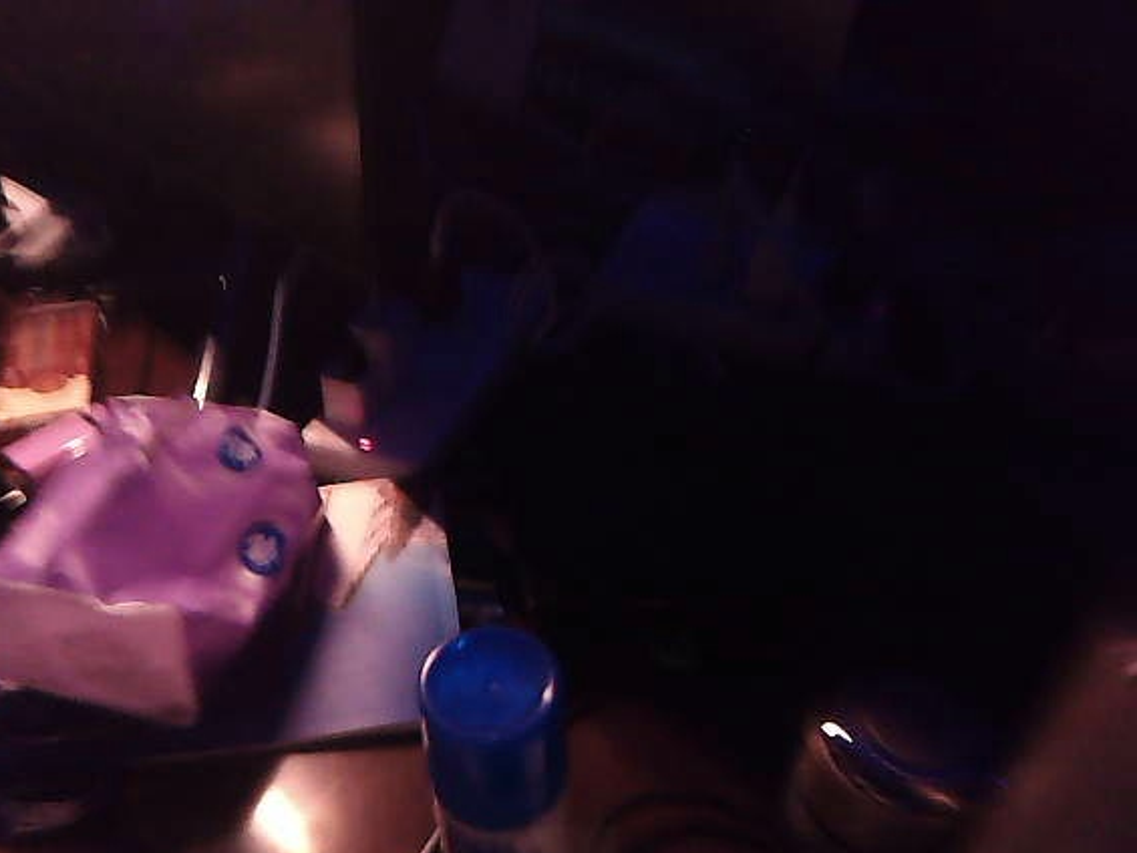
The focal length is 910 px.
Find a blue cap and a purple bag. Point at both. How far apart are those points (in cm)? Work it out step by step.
Blue cap: pixel (490, 685), depth ≈ 23.3 cm
Purple bag: pixel (155, 544), depth ≈ 37.2 cm
Difference across the image ≈ 14.0 cm
Depth difference = 37.2 - 23.3 = 13.9 cm
Straight-line distance = √(difference across the image² + depth difference²) = √(14.0² + 13.9²) = 19.7 cm
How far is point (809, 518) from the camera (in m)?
0.514
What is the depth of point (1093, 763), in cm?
22.9
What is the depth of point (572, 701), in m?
0.413
